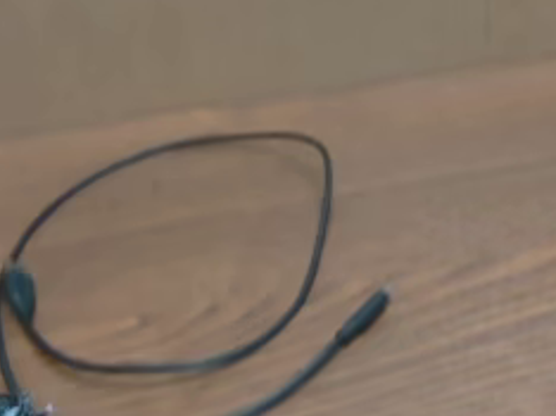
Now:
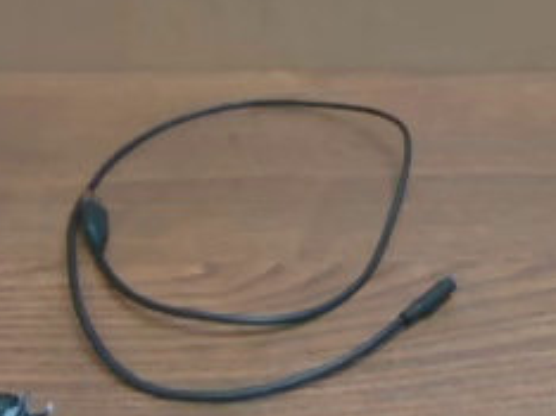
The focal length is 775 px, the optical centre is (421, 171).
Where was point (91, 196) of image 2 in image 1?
[14, 265]
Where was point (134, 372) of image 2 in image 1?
out of view
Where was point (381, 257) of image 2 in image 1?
[313, 281]
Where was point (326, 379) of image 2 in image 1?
[269, 411]
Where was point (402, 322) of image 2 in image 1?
[339, 341]
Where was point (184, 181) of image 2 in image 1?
[109, 236]
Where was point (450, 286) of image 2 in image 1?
[383, 299]
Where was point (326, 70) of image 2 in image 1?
[243, 102]
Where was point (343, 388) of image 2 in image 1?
out of view
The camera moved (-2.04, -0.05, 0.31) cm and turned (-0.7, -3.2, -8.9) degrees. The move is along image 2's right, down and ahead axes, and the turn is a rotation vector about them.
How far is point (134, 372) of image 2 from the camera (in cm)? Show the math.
Match in image 1: out of view, so can't triangulate
Depth by eye ≈ 33.2 cm
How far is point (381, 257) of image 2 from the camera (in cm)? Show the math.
Match in image 1: (313, 281)
Lens distortion: small
With the camera's turn undone = (313, 281) rotated by (0.7, 3.2, 8.9) degrees = (342, 256)
Shift in x = 342 - 381 = -39 px
Pixels from centre = 342 - 421 = -79 px
Depth = (focal length × move right - pixels from centre × move ahead) / shift = (775 × (-2.04) - (-79) × 0.31) / (-39) = (-1581 - (-24.49)) / (-39) = -1556.51 / (-39) = 39.9 cm
